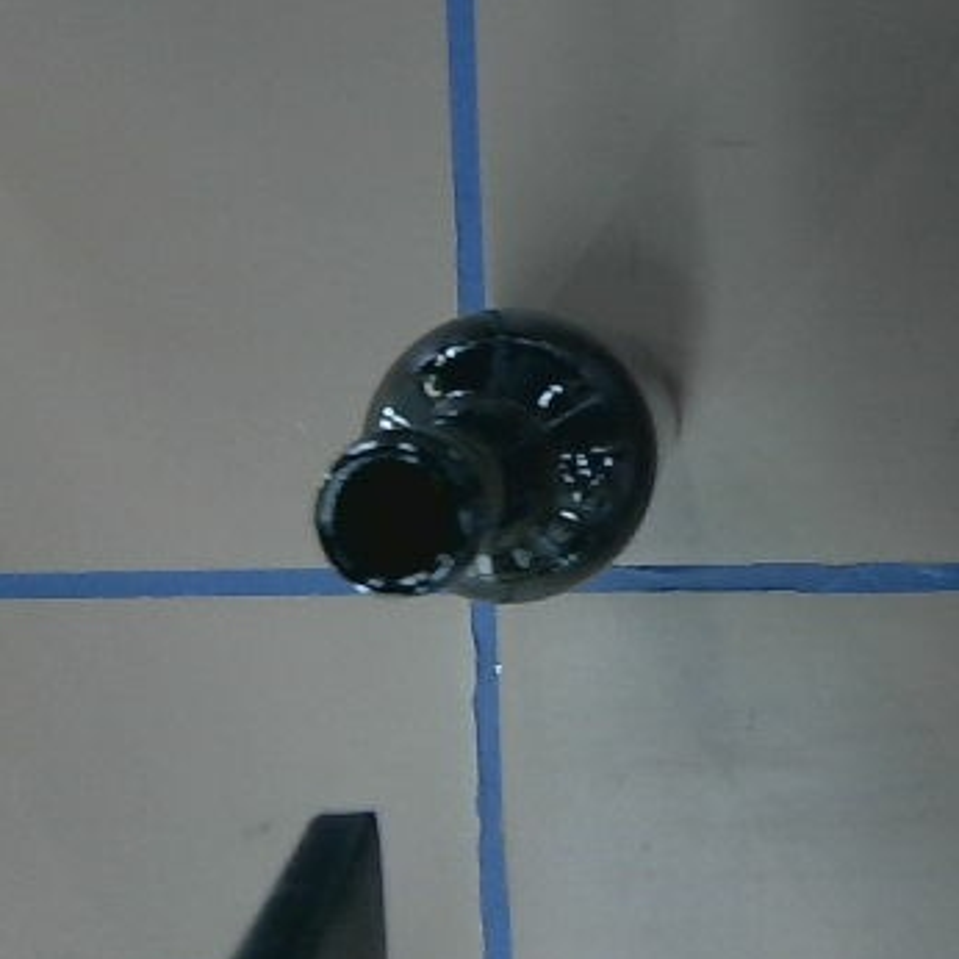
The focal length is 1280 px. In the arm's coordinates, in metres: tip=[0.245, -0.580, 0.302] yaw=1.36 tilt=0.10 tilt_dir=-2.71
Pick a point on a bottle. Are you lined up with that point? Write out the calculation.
Bottle: pixel (500, 469)
Where the gripper would land: (751, 517)
Offset right in the picture ≈ -0.048 m
Offset up in the picture ≈ 0.039 m
Picture right, in the arm's axes = (cos(yaw), sin(yaw)) = (cos(1.36), sin(1.36)) = (0.209, 0.978)
Picture up, in the arm's axes = (-sin(yaw), cos(yaw)) = (-0.978, 0.209)
Move = offset right × picture right + offset up × picture up = -0.048 × (0.209, 0.978) + 0.039 × (-0.978, 0.209) = (-0.048, -0.039) m
New position = tip + move = (0.245, -0.580) + (-0.048, -0.039) = (0.197, -0.619) m
Length of the move = √((-0.048)² + (-0.039)²) = 0.062 m
Lined up (within 0.02 m)? 0.062 ≥ 0.02, so no
